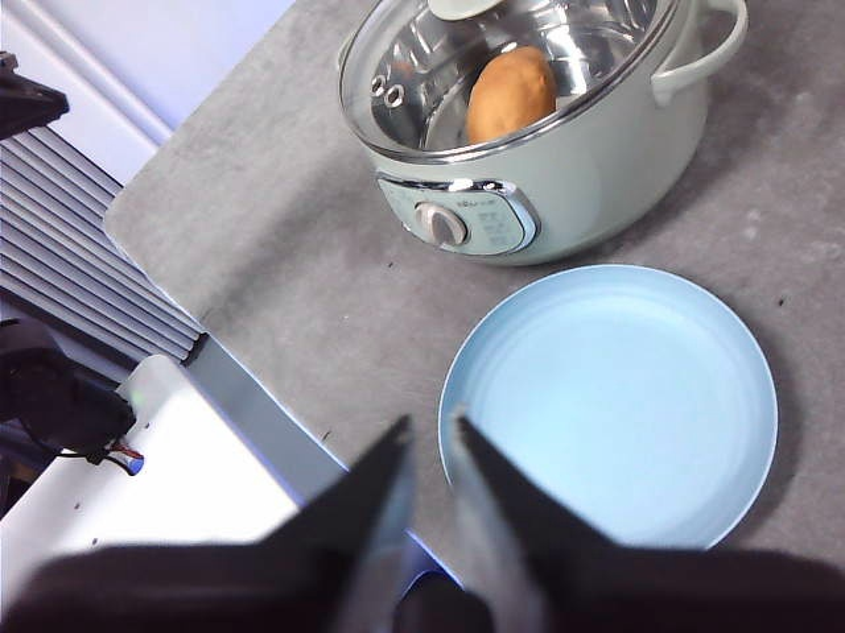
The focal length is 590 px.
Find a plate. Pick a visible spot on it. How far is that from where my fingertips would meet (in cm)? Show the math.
Where the fingertips would meet: at (432, 429), depth ≈ 13.4 cm
Plate: at (614, 402), depth ≈ 37.7 cm
Forward = object depth - fingertip depth = 37.7 - 13.4 = 24.3 cm
Right of the fingertips ≈ 11.5 cm
Down from the fingertips ≈ 3.0 cm
Straight-line distance = √(forward² + right² + down²) = √(24.3² + 11.5² + 3.0²) = 27.1 cm
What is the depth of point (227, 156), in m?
0.737
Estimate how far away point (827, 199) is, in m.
0.386
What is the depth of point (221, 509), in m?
0.478
